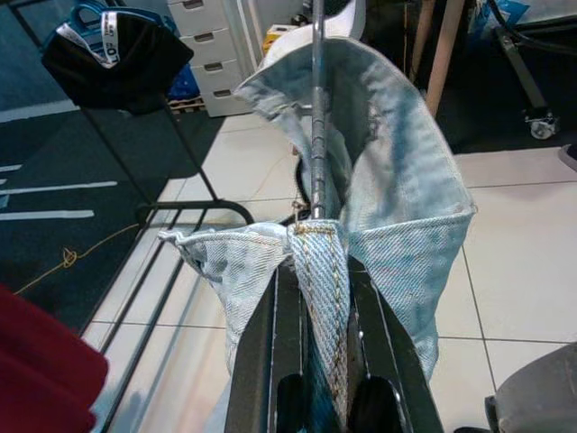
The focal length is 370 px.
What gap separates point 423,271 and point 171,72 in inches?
36.58

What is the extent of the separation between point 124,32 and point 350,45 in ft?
2.765

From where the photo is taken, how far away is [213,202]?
1.259 m

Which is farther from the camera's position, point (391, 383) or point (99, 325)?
point (99, 325)

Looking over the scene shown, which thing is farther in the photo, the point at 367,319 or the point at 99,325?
the point at 99,325

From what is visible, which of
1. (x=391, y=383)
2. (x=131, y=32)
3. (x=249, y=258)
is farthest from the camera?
(x=131, y=32)

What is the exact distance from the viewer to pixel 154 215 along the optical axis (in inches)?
58.46

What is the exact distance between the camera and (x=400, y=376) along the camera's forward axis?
0.065m

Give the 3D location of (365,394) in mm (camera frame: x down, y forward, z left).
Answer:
(33, 65, -13)

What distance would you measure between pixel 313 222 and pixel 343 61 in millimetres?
116

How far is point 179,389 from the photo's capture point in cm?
94.5

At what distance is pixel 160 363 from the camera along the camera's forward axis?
100.7 centimetres

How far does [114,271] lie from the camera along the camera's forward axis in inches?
51.45

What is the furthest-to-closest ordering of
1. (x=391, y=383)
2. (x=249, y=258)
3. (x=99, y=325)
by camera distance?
(x=99, y=325), (x=249, y=258), (x=391, y=383)

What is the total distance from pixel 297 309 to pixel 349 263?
1.9 cm

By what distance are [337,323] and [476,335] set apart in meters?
0.967

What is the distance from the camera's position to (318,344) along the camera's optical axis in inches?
2.88

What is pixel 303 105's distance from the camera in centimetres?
17.9

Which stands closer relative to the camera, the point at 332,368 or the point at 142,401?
the point at 332,368

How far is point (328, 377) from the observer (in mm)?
71

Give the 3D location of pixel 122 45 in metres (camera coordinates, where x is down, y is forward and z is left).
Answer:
(-0.384, 0.828, 0.386)

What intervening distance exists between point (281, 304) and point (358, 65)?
0.133 meters

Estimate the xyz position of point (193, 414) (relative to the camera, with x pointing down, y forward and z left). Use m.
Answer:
(0.497, 0.894, 0.242)
